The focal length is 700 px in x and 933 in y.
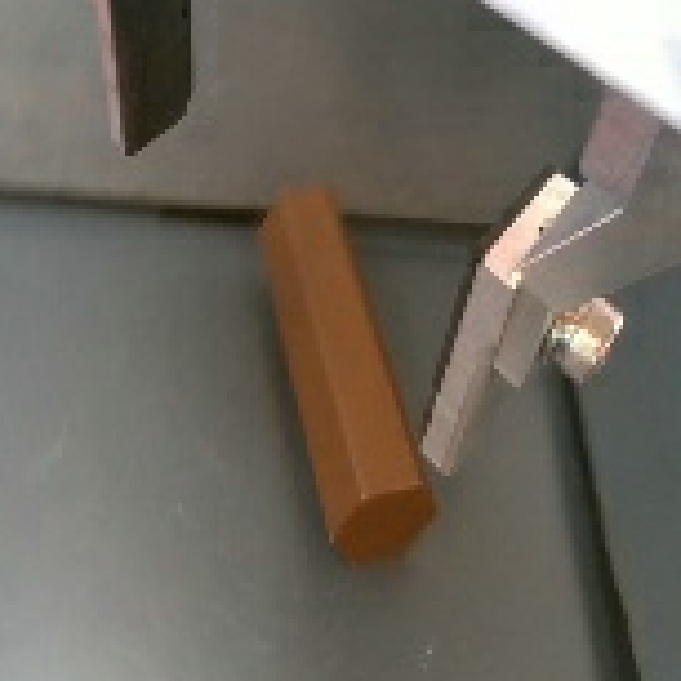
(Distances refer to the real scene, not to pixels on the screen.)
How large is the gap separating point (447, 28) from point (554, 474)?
0.131 meters

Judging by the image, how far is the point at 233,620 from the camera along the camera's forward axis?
0.199m

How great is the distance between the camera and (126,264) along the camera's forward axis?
0.266 m

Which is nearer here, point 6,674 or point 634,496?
point 6,674

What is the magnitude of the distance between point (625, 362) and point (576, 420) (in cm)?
2.3

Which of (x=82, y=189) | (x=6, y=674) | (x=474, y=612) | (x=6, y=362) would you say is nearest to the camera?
(x=6, y=674)

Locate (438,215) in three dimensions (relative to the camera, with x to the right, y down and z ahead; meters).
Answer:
(0.038, -0.036, 0.285)

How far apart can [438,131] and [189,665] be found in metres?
0.177

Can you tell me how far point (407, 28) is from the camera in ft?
0.906

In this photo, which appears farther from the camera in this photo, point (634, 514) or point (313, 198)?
point (313, 198)

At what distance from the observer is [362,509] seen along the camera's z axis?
0.641ft

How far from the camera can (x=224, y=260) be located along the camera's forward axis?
274 mm

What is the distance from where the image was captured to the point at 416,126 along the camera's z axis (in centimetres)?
28.0

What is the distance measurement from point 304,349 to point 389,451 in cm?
4.0

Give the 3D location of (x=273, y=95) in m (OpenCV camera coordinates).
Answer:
(-0.026, -0.071, 0.274)

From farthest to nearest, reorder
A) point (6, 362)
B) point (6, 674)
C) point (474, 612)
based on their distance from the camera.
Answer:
point (6, 362)
point (474, 612)
point (6, 674)

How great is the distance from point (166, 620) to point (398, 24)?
185 millimetres

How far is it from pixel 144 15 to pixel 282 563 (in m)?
0.123

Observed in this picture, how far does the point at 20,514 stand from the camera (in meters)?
0.207

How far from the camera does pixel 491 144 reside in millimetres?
283

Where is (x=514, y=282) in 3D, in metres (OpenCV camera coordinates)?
(0.025, -0.006, 0.108)

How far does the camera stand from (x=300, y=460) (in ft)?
0.756

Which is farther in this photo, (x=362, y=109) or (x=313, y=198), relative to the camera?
(x=362, y=109)
